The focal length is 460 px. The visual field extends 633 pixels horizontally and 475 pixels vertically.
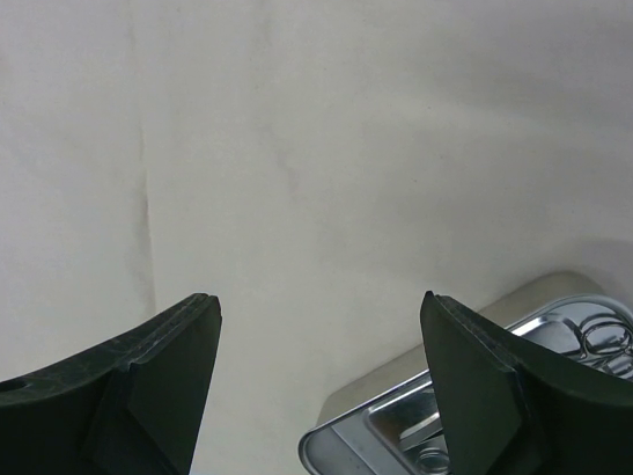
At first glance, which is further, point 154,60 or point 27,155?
point 27,155

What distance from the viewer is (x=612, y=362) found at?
28.5 cm

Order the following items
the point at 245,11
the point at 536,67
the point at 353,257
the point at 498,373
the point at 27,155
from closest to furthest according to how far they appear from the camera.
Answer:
the point at 498,373
the point at 536,67
the point at 245,11
the point at 353,257
the point at 27,155

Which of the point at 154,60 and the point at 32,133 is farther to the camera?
the point at 32,133

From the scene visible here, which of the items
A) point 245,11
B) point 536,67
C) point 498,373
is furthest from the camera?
point 245,11

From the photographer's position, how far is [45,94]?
1.049ft

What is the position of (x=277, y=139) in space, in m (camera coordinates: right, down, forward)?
(-0.025, -0.062, 0.289)

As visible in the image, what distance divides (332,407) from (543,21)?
0.276 m

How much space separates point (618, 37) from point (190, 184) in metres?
0.263

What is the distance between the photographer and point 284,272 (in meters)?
0.325

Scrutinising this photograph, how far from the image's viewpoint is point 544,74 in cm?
23.8

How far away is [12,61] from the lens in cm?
31.6

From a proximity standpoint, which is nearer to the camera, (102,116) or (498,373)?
(498,373)

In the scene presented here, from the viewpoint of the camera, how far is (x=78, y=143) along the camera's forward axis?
0.327 metres

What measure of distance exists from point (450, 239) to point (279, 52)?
153 millimetres

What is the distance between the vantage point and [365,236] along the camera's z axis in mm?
299

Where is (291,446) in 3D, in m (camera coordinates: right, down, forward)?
(-0.022, 0.179, 0.389)

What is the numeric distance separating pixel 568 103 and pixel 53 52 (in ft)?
1.058

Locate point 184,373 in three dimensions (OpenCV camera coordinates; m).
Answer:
(-0.033, 0.034, 0.115)

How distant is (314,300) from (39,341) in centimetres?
27.5

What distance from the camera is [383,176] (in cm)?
28.1

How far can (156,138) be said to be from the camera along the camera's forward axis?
0.310m

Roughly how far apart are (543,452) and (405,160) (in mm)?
221
